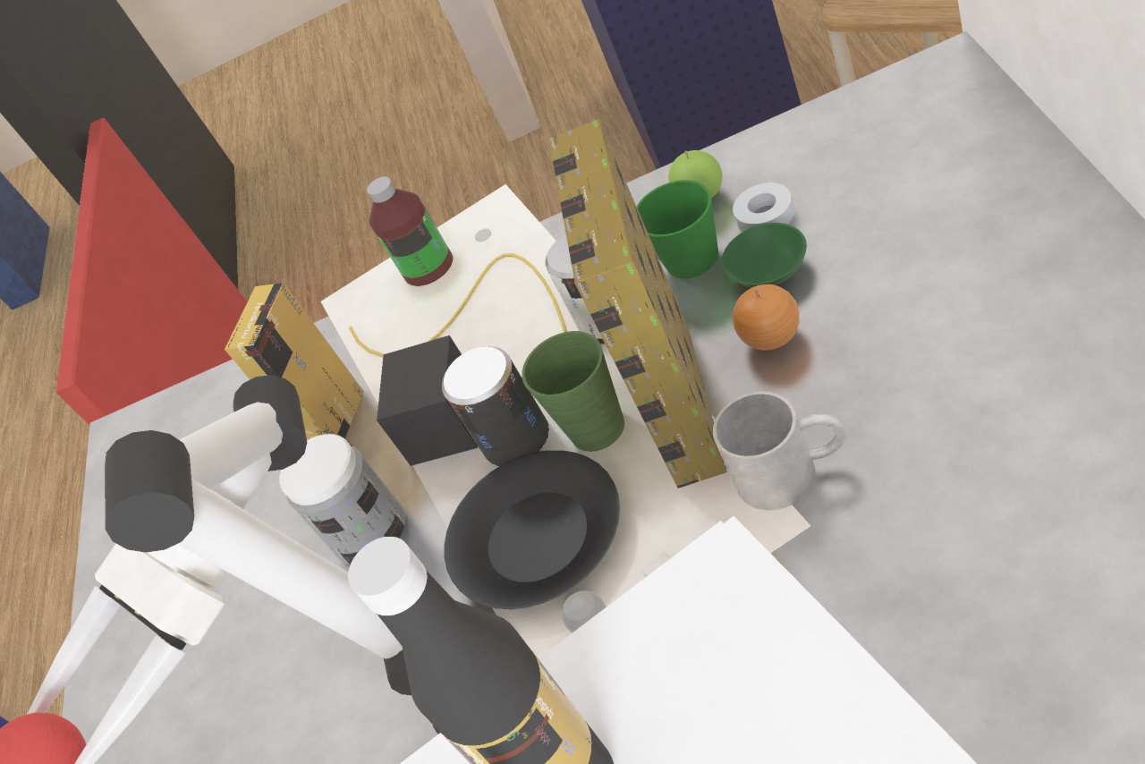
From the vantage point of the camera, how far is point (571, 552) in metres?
1.16

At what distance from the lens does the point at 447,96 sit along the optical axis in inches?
133.32

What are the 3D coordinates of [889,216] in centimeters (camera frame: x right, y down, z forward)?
(33.3, -17.4, 130.1)

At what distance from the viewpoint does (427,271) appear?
1.49 m

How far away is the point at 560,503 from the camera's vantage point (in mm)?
1201

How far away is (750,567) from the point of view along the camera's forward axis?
0.75 m

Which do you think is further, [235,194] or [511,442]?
[235,194]

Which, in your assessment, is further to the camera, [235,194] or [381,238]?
[235,194]

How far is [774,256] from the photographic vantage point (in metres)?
1.32

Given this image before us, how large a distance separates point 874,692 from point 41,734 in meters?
0.62

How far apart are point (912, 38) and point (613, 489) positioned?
6.631ft

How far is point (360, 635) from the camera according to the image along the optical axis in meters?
0.93

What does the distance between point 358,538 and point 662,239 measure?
0.43 meters

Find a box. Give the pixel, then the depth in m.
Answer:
(420, 403), 1.250 m

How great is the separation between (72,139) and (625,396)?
5.698ft

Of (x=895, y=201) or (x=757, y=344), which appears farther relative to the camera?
(x=895, y=201)

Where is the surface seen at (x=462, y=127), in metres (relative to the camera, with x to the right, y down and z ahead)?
(-0.290, -0.668, 3.259)

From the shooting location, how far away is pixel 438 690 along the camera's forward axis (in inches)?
22.69
